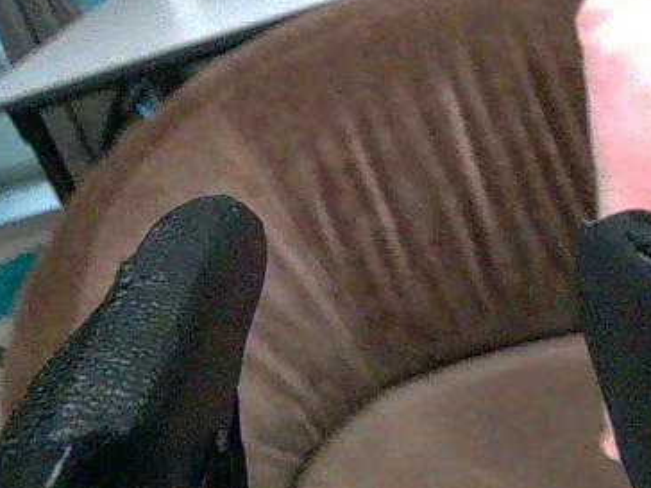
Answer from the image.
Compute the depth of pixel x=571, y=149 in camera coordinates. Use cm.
69.0 cm.
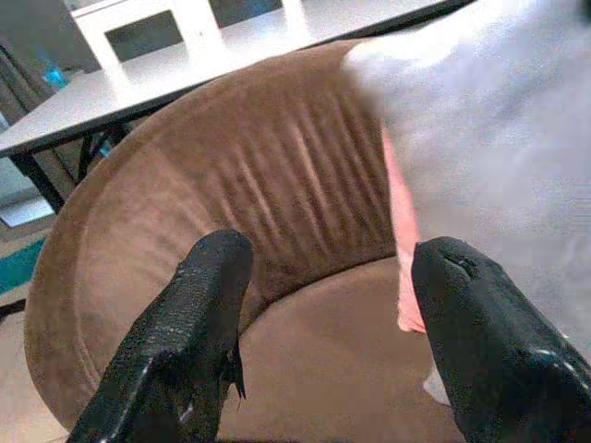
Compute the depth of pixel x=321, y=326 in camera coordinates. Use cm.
61.7 cm.
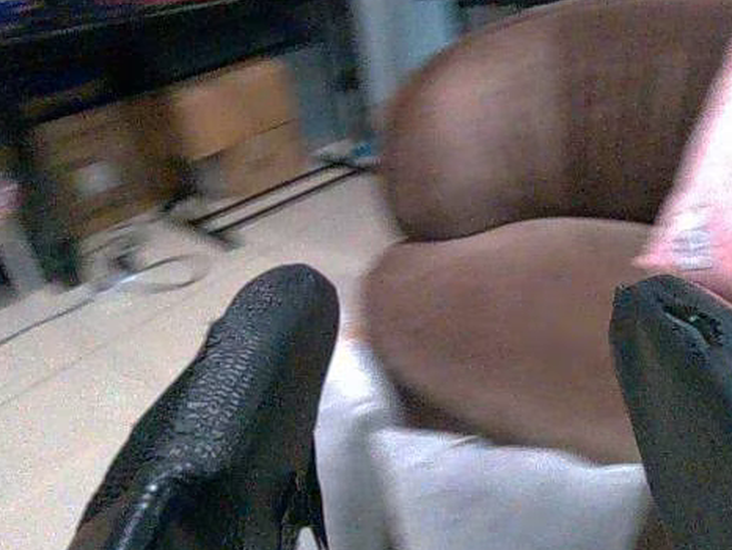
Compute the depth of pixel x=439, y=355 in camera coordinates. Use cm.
83.4 cm.
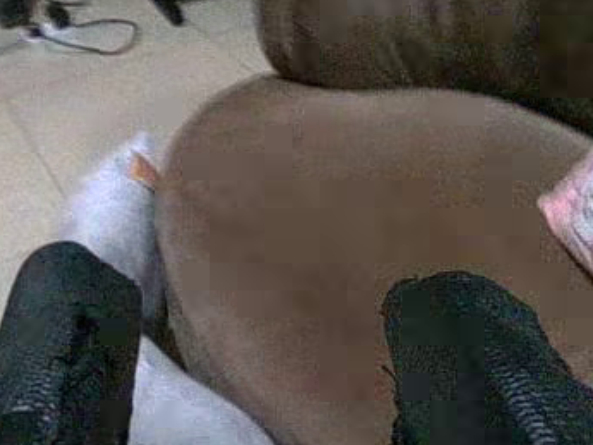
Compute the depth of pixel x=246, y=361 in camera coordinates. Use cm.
58.5 cm.
